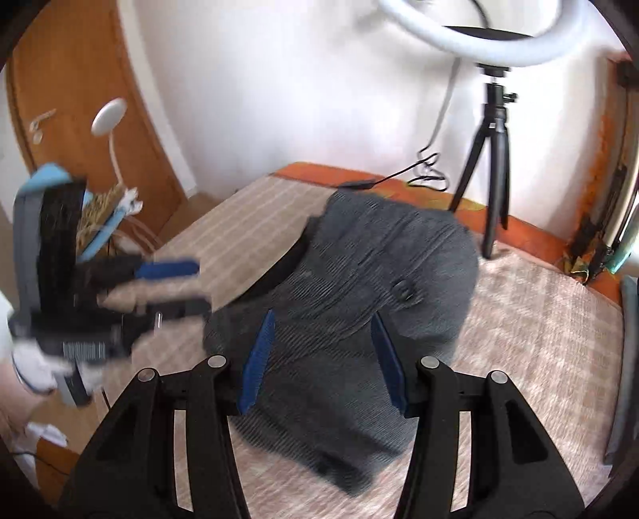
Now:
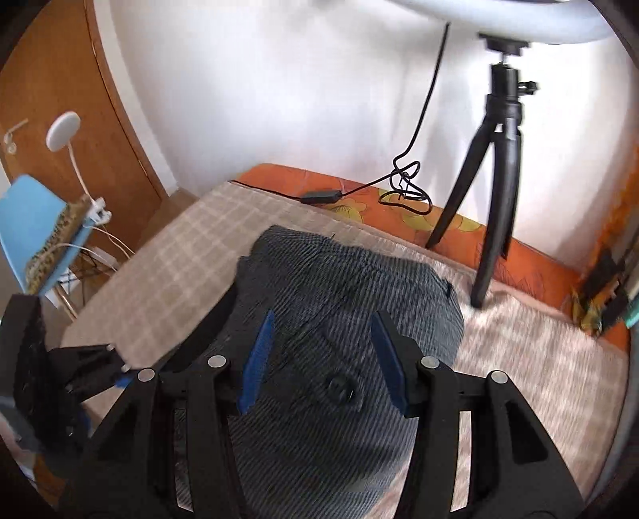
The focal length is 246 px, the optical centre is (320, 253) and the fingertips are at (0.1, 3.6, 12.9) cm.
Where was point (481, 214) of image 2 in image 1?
[484, 195]
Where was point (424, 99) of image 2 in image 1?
[440, 106]
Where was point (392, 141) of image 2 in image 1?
[414, 141]
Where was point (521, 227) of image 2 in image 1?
[516, 205]
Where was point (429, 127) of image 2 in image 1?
[444, 129]
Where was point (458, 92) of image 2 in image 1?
[464, 103]
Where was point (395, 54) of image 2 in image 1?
[419, 73]
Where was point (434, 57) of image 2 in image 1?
[448, 74]
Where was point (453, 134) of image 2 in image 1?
[461, 135]
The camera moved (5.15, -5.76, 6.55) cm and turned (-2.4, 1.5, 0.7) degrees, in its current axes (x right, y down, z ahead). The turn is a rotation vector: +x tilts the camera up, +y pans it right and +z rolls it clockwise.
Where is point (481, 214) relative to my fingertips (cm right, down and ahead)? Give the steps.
Same point in image 1: (484, 195)
Lens distortion: too large to triangulate
Estimated depth ≈ 25.9 cm
Right of the camera ≈ 20.3 cm
Down from the camera ≈ -4.9 cm
From the fingertips = (right, down, depth) - fingertips = (20.3, -4.9, 25.9) - (0.1, 3.6, 12.9) = (20.2, -8.5, 13.0) cm
Between the fingers? no
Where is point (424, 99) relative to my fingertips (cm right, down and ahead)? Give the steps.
Same point in image 1: (440, 106)
Lens distortion: too large to triangulate
Estimated depth ≈ 20.5 cm
Right of the camera ≈ 11.0 cm
Down from the camera ≈ -16.3 cm
From the fingertips = (right, down, depth) - fingertips = (11.0, -16.3, 20.5) - (0.1, 3.6, 12.9) = (10.9, -19.9, 7.6) cm
Between the fingers? no
